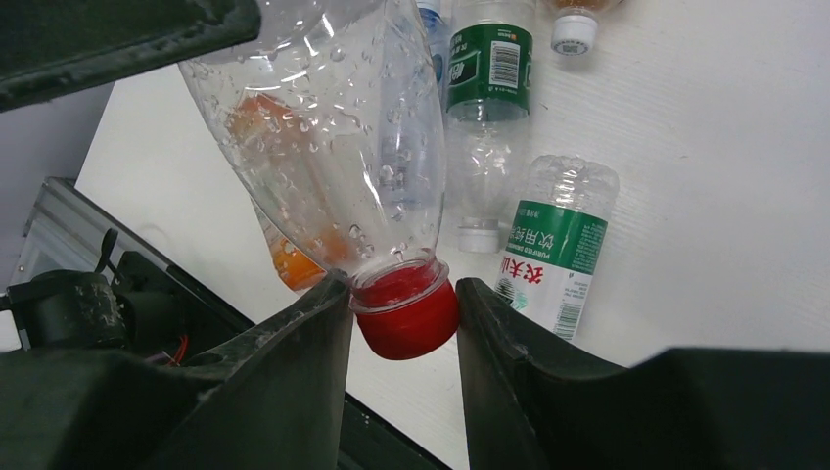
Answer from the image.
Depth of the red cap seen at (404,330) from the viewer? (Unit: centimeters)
Estimated at 12.0 centimeters.
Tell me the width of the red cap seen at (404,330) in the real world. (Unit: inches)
I'd estimate 1.2 inches.
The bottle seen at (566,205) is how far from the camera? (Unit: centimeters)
Close to 27.4 centimeters.
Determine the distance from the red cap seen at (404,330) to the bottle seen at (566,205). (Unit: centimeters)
19.1 centimeters or so.
